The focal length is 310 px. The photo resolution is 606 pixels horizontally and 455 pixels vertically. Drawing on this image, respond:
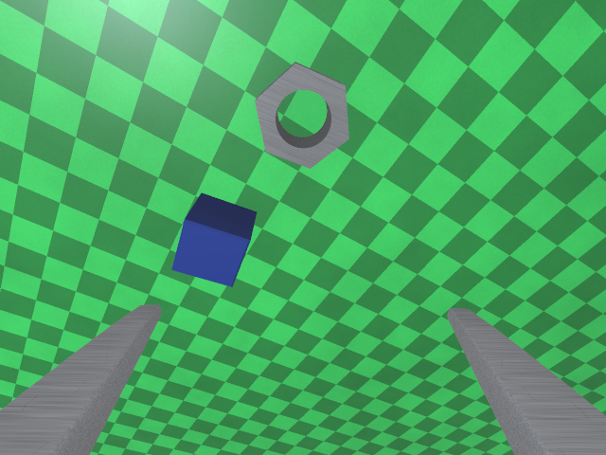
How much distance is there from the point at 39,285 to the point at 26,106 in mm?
98

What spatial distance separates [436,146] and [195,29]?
10.7 cm

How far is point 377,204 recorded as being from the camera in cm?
14.8

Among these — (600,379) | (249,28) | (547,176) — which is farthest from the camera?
(600,379)

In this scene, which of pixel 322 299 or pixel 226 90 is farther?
pixel 322 299

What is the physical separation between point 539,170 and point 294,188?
114 mm

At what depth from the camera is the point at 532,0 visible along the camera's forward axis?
109 millimetres

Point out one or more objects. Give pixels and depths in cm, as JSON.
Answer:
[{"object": "block", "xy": [214, 240], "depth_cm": 12.4}, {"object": "nut", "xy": [315, 142], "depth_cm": 11.9}]

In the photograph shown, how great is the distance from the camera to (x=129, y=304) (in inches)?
6.92

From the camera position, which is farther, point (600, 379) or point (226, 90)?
point (600, 379)

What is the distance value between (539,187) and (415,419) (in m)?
0.201

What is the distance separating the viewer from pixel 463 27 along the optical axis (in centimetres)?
11.3

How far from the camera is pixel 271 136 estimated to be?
0.114 m

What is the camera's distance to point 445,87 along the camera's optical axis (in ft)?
0.403

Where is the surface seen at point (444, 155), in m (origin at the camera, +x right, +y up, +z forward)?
(0.063, 0.032, 0.137)

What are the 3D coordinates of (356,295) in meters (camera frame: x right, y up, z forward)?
(0.031, -0.039, 0.177)

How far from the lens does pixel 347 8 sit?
4.29 inches

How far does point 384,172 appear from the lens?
140mm
